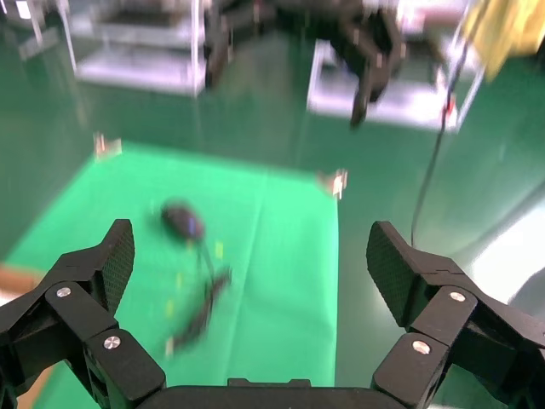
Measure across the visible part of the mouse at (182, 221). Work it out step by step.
Real size: about 5.4 cm
Endpoints: (173, 231), (193, 211)
Size in pixels = sqrt((193 - 173)^2 + (231 - 211)^2) = 28 px
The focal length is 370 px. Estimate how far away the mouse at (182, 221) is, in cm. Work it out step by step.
Depth = focal length * real size / size in pixels = 370 * 5.4 / 28 = 71.4 cm
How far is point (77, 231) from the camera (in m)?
0.714
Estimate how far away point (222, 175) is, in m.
0.860
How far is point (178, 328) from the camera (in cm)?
57.0
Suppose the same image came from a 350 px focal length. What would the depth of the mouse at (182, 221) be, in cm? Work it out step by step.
Depth = focal length * real size / size in pixels = 350 * 5.4 / 28 = 67.5 cm
